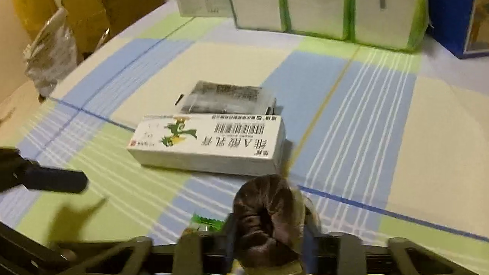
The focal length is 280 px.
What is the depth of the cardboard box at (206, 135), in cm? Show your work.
Real size ≈ 4.5 cm
Edges: (205, 171), (207, 114)
Size in the image = sqrt((207 - 205)^2 + (171 - 114)^2) = 57 px
Depth = focal length * real size / size in the image = 280 * 4.5 / 57 = 22.1 cm
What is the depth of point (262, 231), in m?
0.131
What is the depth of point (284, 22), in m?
0.346
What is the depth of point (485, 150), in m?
0.196
